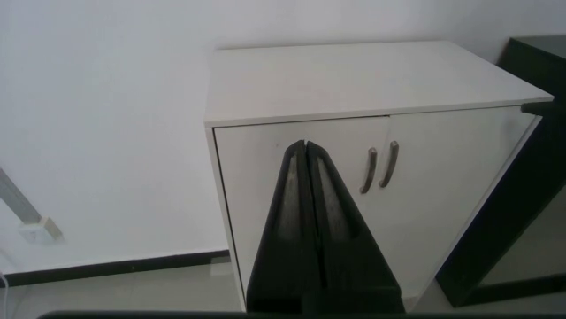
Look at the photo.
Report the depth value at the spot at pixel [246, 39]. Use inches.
Roughly 22.5 inches from the viewpoint.

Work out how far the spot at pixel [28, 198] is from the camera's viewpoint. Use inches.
About 29.2 inches from the camera.

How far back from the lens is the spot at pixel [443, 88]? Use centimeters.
The camera is 43.0 centimeters from the spot at pixel [443, 88].

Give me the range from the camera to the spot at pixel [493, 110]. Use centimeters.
Estimated at 41.2 centimeters.

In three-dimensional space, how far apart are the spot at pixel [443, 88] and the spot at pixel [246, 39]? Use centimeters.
That's roughly 36.8 centimeters.

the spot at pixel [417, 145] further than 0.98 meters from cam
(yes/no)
No

